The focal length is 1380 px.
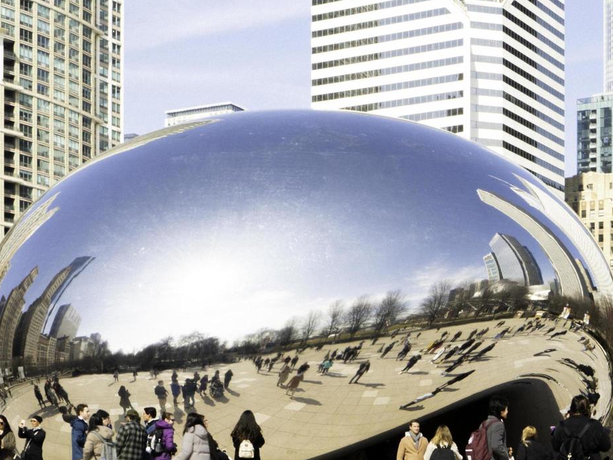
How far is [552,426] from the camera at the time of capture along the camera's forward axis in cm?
2094

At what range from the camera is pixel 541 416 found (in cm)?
2074

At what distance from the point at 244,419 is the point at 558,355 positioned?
5.36 meters

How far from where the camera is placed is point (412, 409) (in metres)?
19.3

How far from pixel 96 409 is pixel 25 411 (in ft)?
5.75

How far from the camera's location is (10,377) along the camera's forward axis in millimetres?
20383

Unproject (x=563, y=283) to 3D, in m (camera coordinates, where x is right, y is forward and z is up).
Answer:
(3.78, 20.28, -0.79)

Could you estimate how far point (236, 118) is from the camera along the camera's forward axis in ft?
71.1

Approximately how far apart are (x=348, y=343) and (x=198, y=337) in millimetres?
2016

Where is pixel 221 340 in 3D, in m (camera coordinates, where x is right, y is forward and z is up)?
(-1.14, 18.55, -1.48)

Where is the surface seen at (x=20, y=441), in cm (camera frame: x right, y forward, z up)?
(-448, 2168, -331)

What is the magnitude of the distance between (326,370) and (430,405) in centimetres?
177

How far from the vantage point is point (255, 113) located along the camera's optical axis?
2190 centimetres

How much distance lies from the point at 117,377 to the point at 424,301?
4327 millimetres

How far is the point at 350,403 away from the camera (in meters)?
18.9

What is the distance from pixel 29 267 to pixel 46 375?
166 cm

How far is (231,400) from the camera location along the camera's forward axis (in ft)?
61.4

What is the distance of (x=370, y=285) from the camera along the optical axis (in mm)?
18678
